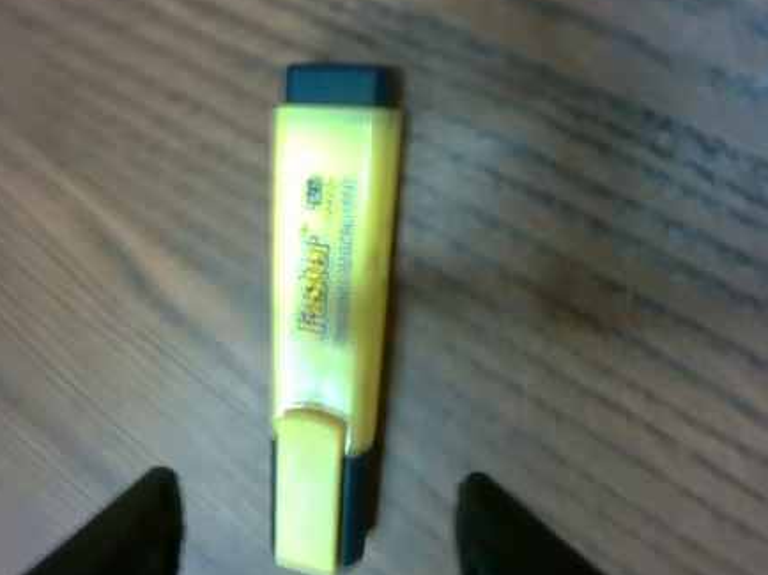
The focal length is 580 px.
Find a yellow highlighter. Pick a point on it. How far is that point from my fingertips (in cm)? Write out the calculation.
Where the fingertips would meet: pixel (322, 500), depth ≈ 9.5 cm
Yellow highlighter: pixel (338, 122), depth ≈ 11.1 cm
Forward = object depth - fingertip depth = 11.1 - 9.5 = 1.6 cm
Right of the fingertips ≈ 0.3 cm
Down from the fingertips ≈ -6.7 cm
Total distance = √(forward² + right² + down²) = √(1.6² + 0.3² + (-6.7)²) = 6.9 cm
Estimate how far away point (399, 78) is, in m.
0.118
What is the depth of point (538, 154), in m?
0.113
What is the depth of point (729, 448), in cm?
11.5
